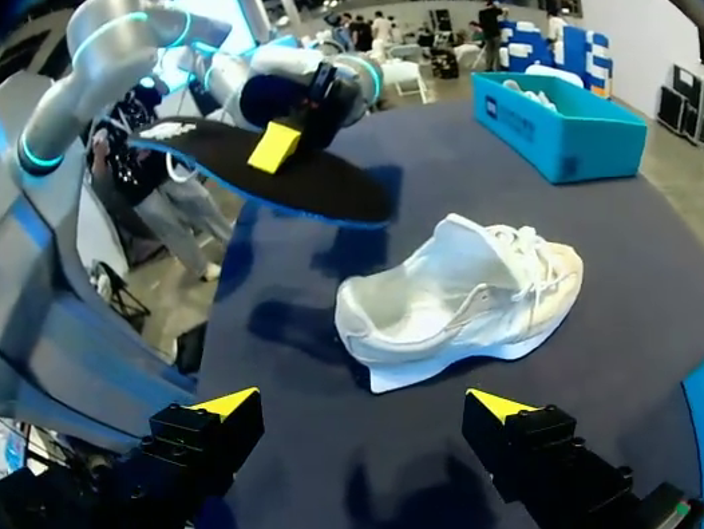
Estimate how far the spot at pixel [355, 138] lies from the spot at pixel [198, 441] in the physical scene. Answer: I'd say 31 inches.
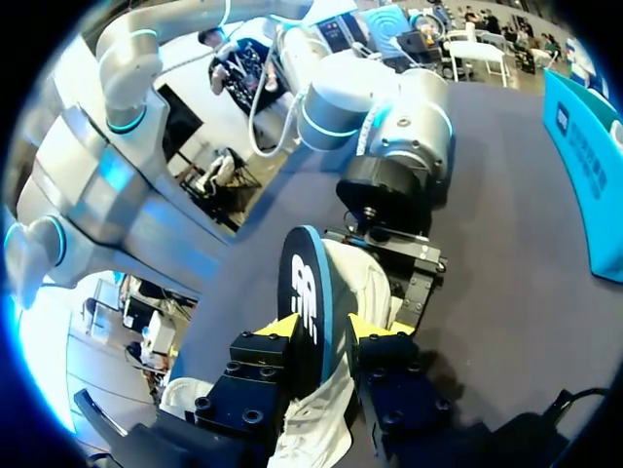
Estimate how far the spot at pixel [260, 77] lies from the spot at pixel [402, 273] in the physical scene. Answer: I'd say 64 inches.
